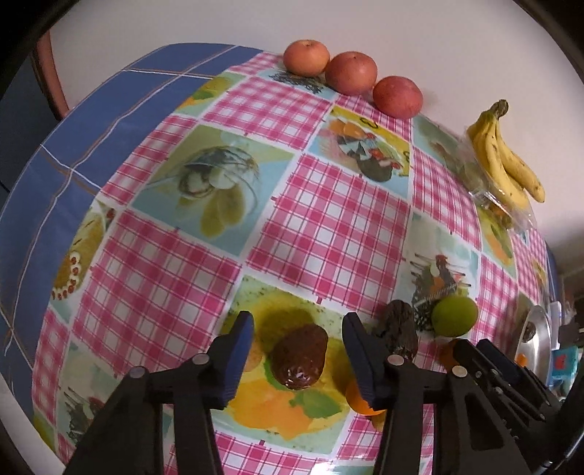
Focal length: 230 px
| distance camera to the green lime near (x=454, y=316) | 15.4 cm |
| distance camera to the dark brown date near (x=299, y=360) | 12.5 cm |
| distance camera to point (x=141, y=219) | 15.8 cm |
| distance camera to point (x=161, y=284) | 14.7 cm |
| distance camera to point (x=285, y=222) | 18.2 cm |
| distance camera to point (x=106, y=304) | 13.1 cm |
